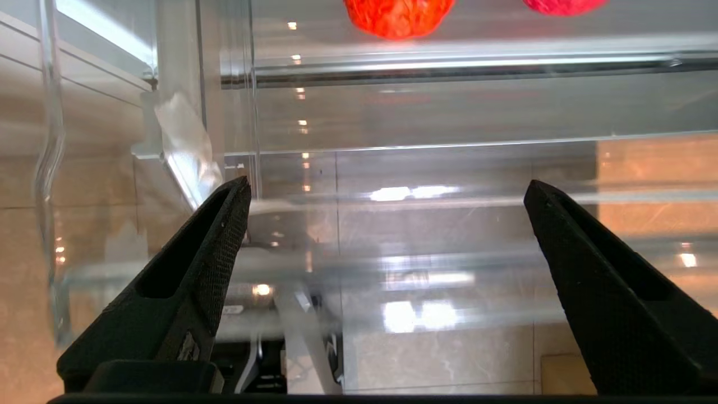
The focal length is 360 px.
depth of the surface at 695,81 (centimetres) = 30
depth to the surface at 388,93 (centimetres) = 32
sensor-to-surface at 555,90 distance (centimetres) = 31
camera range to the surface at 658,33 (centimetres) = 28
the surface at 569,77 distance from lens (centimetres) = 31
